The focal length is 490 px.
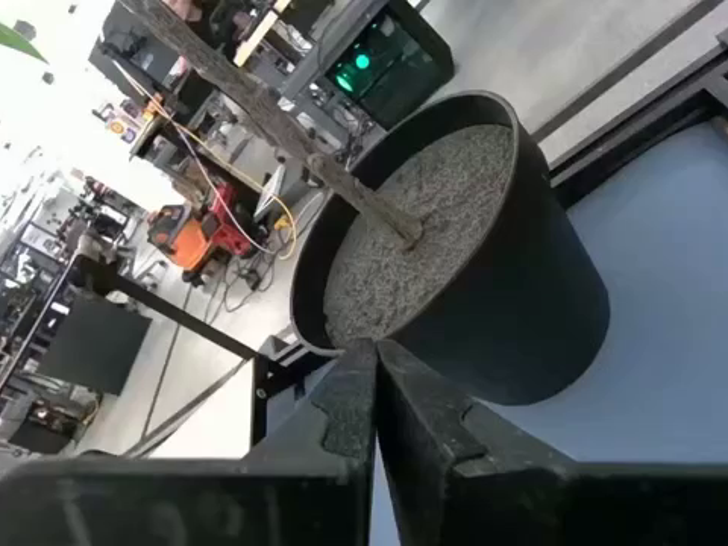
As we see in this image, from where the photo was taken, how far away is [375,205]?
0.23 m

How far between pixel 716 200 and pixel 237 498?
10.45 inches

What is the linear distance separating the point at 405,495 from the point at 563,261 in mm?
143

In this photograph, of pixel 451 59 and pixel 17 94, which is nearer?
pixel 451 59

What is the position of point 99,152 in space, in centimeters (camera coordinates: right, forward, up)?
(-200.6, 358.5, 91.3)

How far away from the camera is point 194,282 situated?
3407 mm

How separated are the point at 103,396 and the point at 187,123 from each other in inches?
103.82

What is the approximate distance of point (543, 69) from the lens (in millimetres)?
1929

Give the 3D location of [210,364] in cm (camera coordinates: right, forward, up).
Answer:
(-86.4, 270.1, -51.3)

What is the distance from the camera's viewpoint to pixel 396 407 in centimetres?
8.1

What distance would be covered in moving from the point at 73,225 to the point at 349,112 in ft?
8.27

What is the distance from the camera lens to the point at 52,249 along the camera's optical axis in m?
3.74

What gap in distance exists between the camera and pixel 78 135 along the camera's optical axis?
3485 mm

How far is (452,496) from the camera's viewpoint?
2.22 inches

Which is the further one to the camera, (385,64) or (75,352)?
(75,352)

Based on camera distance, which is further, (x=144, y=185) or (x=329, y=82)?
(x=144, y=185)

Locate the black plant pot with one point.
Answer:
(460, 241)

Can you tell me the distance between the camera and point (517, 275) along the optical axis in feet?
0.58
